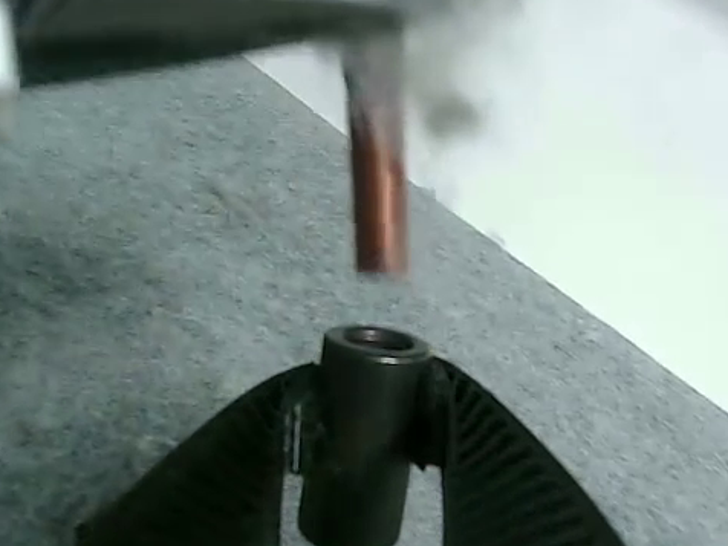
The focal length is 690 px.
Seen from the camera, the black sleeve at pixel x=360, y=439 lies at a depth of 4.6 inches.
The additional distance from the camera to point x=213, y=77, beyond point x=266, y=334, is 8.2 inches.
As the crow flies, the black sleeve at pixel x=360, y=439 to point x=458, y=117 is 15.8 inches.
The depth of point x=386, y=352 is 4.6 inches.
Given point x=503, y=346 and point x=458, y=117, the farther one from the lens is point x=458, y=117.
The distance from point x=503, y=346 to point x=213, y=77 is 11.9 inches.
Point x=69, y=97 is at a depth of 16.4 inches.
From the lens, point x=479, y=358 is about 14.6 inches away.
